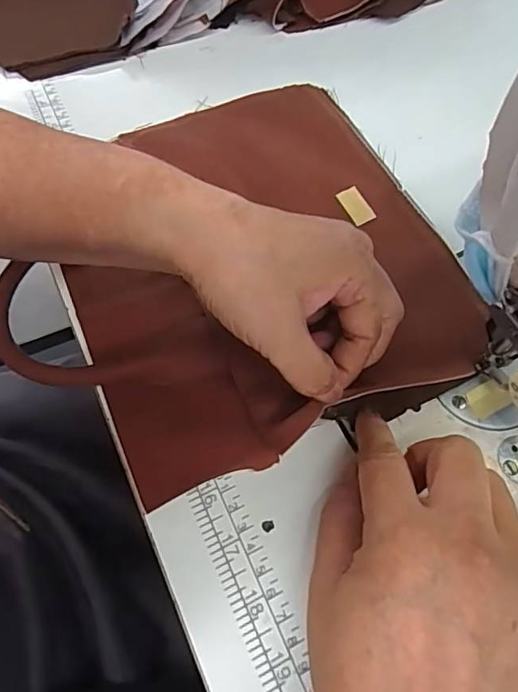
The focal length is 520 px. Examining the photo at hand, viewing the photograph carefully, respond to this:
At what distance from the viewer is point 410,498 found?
0.685 feet

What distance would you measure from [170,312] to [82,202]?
0.09 metres

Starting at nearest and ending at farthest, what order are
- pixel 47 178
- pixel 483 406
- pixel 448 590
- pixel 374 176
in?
pixel 448 590 < pixel 47 178 < pixel 483 406 < pixel 374 176

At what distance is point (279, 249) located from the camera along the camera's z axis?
225 mm

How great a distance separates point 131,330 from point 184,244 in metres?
0.09

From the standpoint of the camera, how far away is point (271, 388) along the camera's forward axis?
0.903 ft

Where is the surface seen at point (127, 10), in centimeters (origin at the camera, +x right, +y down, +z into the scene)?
(-10.4, -26.5, 38.4)

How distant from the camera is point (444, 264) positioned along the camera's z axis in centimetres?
32.0

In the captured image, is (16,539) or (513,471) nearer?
(513,471)

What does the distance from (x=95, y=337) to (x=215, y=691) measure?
6.82 inches

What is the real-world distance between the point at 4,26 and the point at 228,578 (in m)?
0.44

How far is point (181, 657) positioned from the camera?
0.42 m

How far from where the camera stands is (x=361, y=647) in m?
0.19

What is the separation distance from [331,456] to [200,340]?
91 mm

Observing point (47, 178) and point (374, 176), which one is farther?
point (374, 176)

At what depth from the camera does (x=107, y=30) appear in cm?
38.7

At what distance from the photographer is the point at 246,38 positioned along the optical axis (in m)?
0.42

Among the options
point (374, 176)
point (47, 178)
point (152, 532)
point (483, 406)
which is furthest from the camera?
point (374, 176)

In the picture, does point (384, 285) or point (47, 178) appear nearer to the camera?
point (47, 178)

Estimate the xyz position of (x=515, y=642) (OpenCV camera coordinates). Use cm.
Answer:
(8.8, 9.9, 19.2)

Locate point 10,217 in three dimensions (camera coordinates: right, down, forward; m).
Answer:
(-0.111, -0.059, 0.228)

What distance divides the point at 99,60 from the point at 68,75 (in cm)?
2.8

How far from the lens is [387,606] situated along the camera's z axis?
18.9 cm
